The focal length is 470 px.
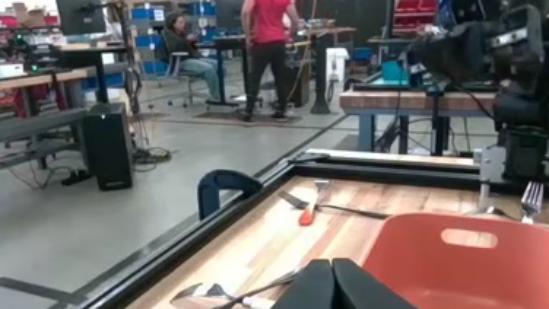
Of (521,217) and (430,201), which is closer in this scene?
(521,217)

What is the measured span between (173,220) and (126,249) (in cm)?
42.5

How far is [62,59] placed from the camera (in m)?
3.509

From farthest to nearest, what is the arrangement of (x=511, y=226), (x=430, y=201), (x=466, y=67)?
(x=430, y=201) > (x=466, y=67) > (x=511, y=226)

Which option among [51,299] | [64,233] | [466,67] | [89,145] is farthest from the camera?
[89,145]

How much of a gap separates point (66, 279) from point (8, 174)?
7.324ft

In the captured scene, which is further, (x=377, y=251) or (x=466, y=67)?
(x=466, y=67)

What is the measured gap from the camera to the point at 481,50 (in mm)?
533

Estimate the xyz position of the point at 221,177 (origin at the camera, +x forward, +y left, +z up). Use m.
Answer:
(0.703, 0.078, -0.034)

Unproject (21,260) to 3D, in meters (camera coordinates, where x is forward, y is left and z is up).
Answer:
(2.524, 1.354, -0.568)

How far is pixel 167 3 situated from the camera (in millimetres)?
5537

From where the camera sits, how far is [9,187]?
12.420ft

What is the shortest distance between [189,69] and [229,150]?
1.784 metres

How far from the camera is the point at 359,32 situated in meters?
5.314

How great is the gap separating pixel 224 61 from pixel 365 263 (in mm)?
5666

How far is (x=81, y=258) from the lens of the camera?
2.507 meters

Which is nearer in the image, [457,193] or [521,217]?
[521,217]

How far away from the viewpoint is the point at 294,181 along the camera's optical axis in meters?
0.784

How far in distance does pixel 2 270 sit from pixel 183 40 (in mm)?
3698

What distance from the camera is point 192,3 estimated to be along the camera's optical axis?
18.486ft

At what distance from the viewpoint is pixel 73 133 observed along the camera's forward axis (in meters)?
3.887

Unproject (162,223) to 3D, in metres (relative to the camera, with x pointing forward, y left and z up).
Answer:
(2.923, 0.688, -0.431)

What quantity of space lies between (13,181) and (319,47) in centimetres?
329.1
